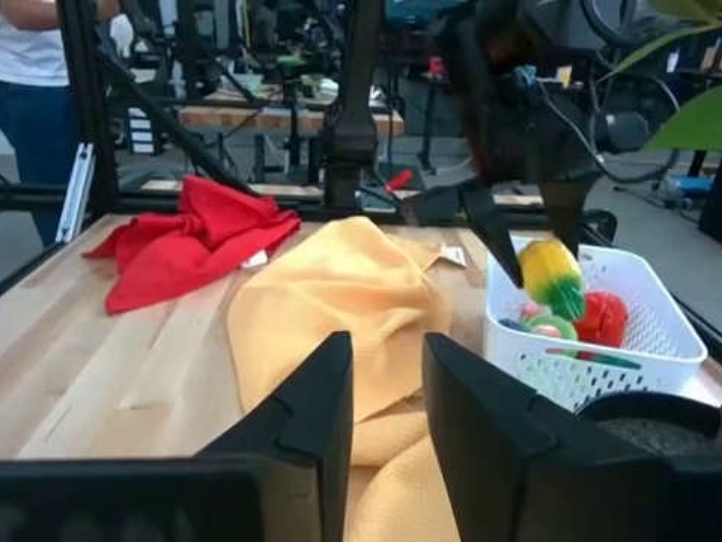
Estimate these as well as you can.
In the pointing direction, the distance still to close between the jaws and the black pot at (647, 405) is 5.0 in.
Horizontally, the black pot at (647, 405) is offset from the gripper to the right.
